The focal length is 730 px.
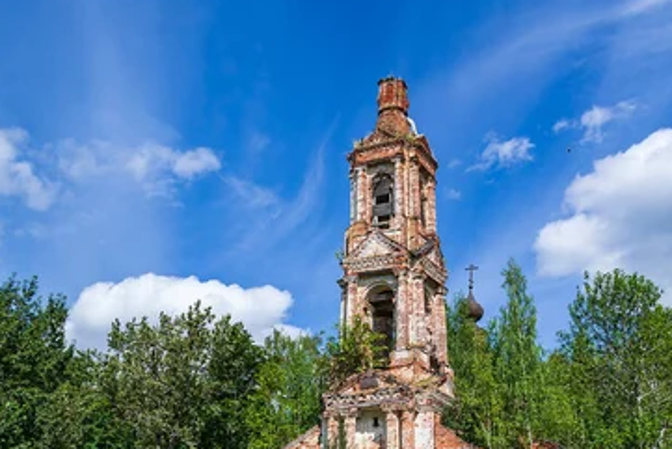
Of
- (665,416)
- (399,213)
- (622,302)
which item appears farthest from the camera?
(622,302)

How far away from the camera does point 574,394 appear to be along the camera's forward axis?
29.1 metres

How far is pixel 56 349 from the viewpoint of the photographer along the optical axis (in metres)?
26.0

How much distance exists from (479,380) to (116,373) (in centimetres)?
1504

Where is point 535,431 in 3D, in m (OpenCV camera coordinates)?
(7.84, 8.13, 27.72)

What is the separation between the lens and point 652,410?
15333mm

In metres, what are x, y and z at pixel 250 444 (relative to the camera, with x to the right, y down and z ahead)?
(-3.57, 9.24, 30.57)

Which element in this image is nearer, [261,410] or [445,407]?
[445,407]

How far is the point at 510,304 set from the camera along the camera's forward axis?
34200 millimetres

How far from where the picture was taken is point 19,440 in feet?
68.1

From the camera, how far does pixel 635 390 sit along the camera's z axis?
1660cm

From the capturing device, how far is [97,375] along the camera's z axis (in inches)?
1211

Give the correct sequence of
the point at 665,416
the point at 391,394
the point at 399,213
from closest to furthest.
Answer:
the point at 665,416 → the point at 391,394 → the point at 399,213

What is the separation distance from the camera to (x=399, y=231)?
2837 cm

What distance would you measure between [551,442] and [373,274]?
29.8ft

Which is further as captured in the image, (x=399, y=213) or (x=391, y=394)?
(x=399, y=213)

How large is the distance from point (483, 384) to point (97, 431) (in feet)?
49.3

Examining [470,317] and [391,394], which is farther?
[470,317]

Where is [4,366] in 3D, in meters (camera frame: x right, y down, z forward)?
(-9.73, 4.21, 22.30)

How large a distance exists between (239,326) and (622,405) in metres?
19.9

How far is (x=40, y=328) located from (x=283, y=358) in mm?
18270

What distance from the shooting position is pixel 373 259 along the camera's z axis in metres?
27.9

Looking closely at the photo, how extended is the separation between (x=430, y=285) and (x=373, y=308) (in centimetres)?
248
